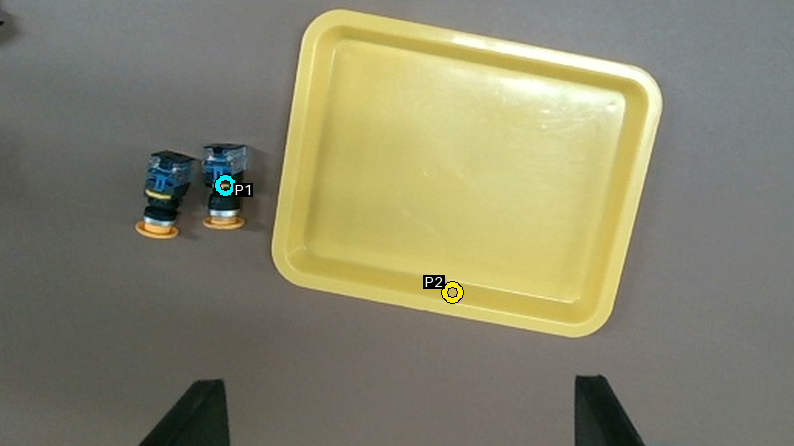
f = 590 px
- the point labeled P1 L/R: Left.
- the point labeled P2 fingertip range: 424 millimetres.
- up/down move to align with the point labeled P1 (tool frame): Up: 2 millimetres.
